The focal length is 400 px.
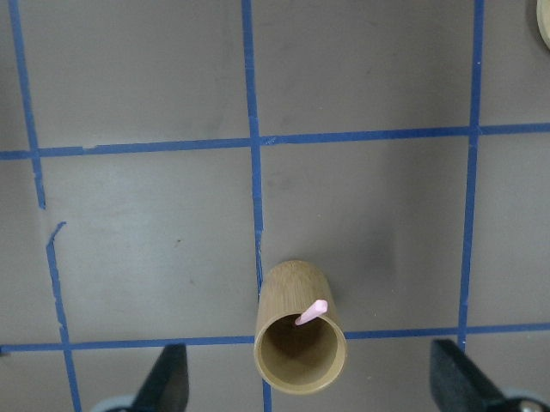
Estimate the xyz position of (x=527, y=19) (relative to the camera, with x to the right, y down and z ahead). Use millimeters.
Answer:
(255, -191, 407)

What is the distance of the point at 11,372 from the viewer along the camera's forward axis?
0.50 meters

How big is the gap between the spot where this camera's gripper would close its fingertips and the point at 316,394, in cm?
38.7

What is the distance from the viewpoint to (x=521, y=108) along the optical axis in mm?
425

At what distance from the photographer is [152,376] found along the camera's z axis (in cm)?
12.0

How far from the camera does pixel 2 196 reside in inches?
17.75

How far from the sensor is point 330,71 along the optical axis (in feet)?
1.38

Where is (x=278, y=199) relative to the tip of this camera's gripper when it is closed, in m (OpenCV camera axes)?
(-0.013, -0.064, 0.289)

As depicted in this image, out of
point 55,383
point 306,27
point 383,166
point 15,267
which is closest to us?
point 306,27

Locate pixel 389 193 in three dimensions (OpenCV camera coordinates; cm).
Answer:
(12.3, -1.1, 44.6)

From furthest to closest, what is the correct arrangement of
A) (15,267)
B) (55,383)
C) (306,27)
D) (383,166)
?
(55,383) → (15,267) → (383,166) → (306,27)

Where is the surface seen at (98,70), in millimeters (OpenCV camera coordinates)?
(-193, -141, 421)

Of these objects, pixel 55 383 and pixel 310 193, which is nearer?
pixel 310 193

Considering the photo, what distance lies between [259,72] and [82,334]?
378 mm

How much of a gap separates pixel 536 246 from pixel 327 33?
33.8 cm

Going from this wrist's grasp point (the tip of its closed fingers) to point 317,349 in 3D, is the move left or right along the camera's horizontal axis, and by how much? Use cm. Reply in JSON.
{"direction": "right", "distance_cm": 2.7}

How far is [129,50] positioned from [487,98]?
15.09 inches

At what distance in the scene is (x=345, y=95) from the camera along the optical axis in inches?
16.71

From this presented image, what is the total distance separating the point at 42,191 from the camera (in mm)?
449

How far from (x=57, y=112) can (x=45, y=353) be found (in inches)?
11.70

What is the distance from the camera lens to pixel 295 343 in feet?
1.39

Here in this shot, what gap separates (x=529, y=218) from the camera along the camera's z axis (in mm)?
450

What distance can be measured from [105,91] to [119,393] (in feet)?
1.22

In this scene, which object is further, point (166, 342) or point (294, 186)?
point (166, 342)

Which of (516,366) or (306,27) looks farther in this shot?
(516,366)

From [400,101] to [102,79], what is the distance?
0.32 metres

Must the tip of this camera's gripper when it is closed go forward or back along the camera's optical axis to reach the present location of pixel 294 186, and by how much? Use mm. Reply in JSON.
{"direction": "forward", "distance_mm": 286}
